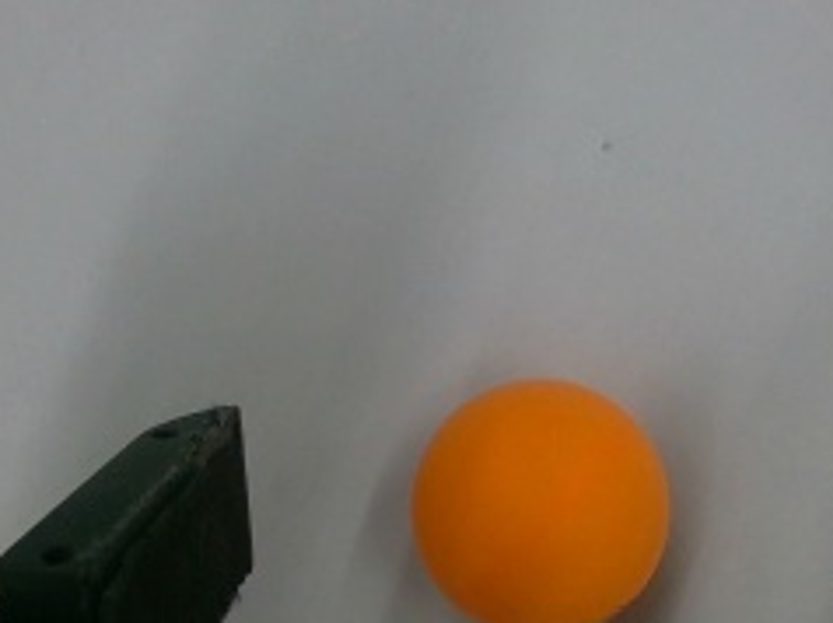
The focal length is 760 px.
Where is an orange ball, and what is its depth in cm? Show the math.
Location: (540, 509)
Edges: (449, 418), (632, 601)
Size in pixels = sqrt((632 - 449)**2 + (601 - 418)**2) = 259 px
True size ~ 4.2 cm
Distance = focal length * true size / size in pixels = 760 * 4.2 / 259 = 12.3 cm
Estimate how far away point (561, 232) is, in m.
0.158
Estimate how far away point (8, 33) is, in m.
0.183
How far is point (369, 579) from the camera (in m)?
0.154
